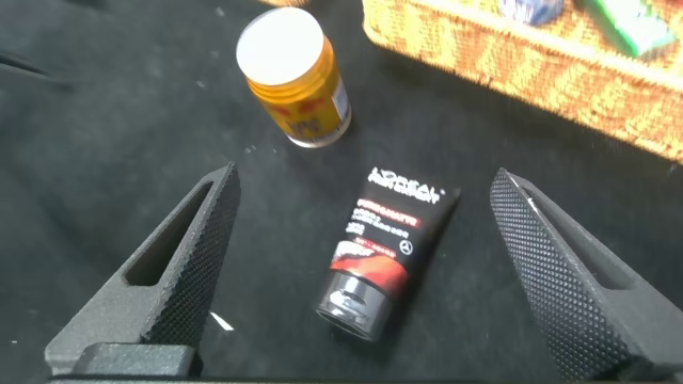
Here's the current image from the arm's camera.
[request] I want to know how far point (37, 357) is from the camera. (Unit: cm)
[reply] 29.9 centimeters.
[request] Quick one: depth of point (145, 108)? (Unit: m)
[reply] 0.367 meters.
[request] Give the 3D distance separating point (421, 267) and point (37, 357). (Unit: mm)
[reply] 338 millimeters.
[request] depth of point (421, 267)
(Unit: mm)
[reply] 255 millimeters.
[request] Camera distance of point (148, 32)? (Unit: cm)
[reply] 40.3 centimeters.
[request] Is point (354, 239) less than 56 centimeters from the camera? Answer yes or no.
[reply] Yes.
